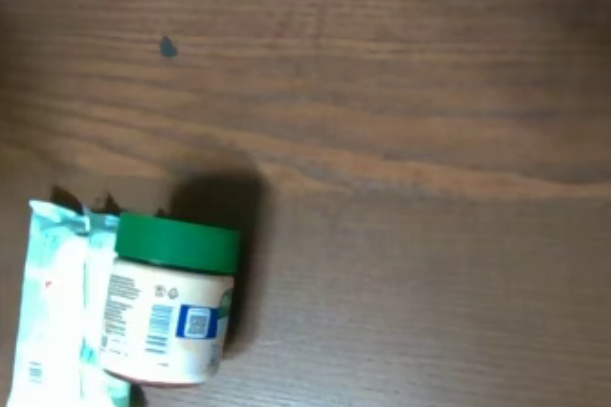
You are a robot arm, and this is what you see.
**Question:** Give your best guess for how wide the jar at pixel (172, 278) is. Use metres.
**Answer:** 0.062 meters

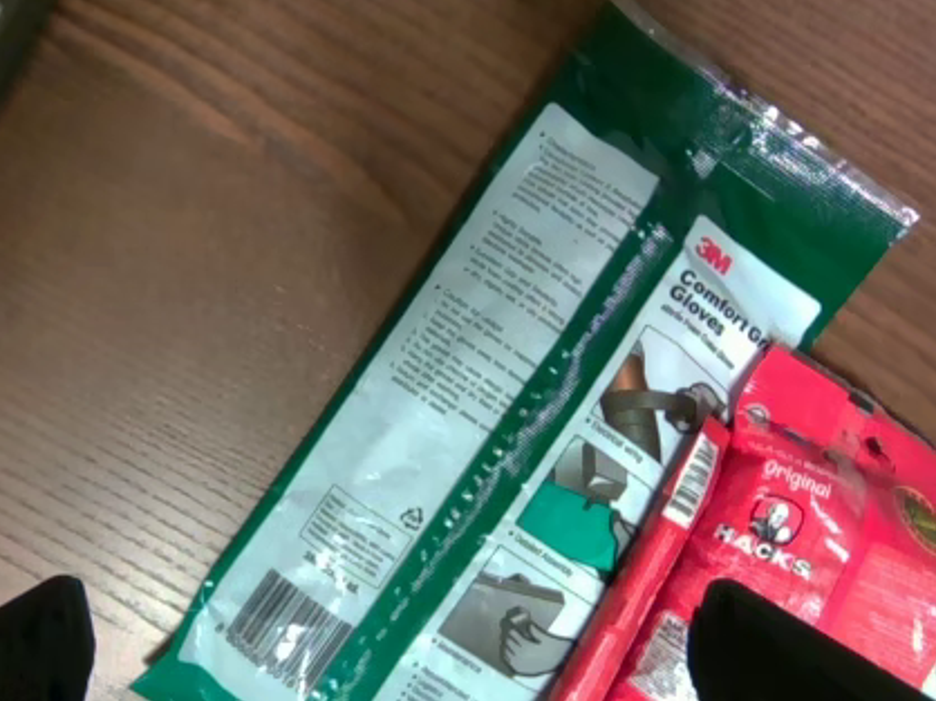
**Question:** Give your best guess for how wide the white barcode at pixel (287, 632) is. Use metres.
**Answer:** 0.037 meters

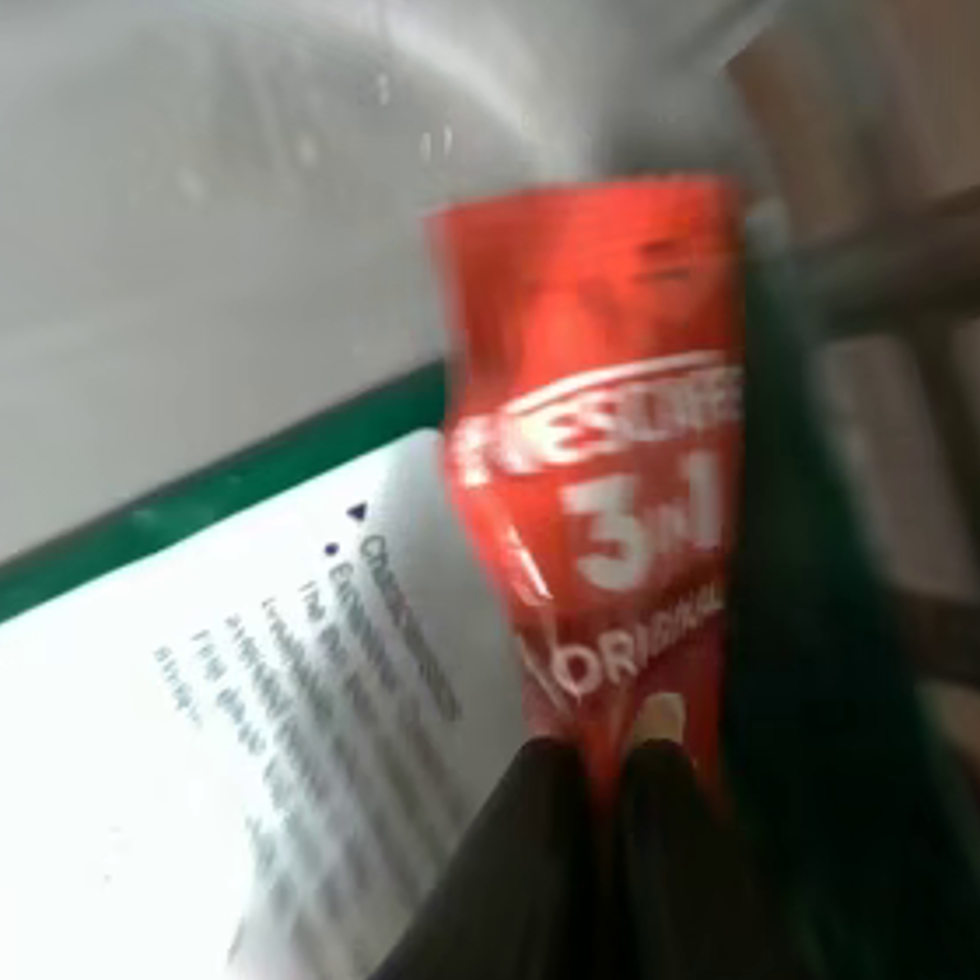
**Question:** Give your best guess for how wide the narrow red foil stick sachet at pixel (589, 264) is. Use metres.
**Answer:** 0.024 meters

